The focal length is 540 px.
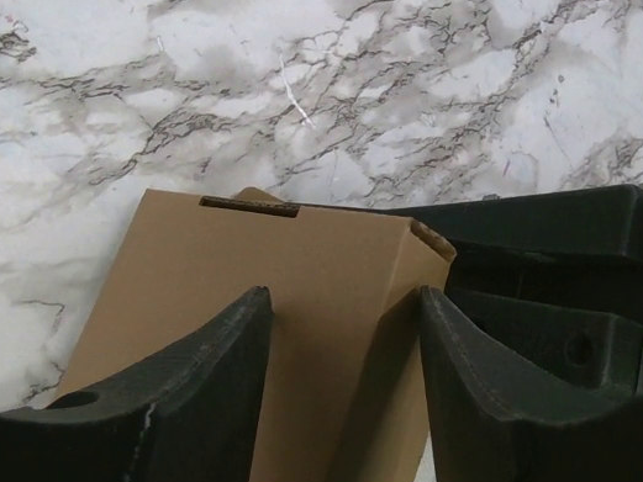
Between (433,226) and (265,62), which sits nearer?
(433,226)

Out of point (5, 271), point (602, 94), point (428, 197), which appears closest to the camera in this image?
point (5, 271)

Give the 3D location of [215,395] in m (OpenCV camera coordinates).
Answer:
(-0.018, 0.027, 0.095)

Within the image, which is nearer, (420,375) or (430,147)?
(420,375)

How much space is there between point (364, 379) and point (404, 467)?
0.040 m

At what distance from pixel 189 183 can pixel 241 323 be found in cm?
14.2

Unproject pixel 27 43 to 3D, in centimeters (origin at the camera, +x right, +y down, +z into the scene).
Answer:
(-11.6, -7.8, 22.0)

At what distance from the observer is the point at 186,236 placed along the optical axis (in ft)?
0.595

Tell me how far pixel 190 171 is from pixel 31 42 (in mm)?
78

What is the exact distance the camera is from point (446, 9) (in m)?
0.309

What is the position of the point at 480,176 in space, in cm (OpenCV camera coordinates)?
(9.7, -3.9, 31.8)

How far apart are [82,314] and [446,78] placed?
0.227 metres

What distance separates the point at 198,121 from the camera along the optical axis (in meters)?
0.248

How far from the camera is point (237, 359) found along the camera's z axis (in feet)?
0.364

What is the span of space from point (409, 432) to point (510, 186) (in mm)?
218

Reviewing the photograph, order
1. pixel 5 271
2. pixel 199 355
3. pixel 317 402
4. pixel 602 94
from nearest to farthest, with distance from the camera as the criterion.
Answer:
pixel 199 355
pixel 317 402
pixel 5 271
pixel 602 94

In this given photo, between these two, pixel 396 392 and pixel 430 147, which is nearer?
pixel 396 392

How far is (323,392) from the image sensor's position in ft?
0.446

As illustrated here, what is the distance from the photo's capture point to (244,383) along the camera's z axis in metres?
0.116

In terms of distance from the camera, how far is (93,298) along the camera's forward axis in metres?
0.229

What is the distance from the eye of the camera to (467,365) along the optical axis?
3.48 inches

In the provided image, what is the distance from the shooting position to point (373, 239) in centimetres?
14.3

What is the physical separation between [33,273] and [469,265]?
0.168 metres
